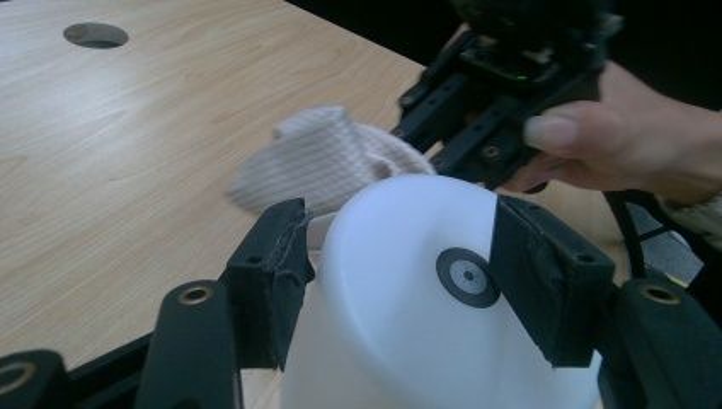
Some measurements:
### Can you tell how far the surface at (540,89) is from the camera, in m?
The depth is 0.158 m.

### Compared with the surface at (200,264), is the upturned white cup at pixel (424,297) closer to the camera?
Yes.

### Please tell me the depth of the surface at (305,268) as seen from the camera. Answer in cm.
Around 9.1 cm.

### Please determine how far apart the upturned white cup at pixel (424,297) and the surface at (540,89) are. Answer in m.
Roughly 0.121 m in a straight line.

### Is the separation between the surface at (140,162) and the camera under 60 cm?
Yes.

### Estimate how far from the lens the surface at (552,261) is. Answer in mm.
73 mm or so.

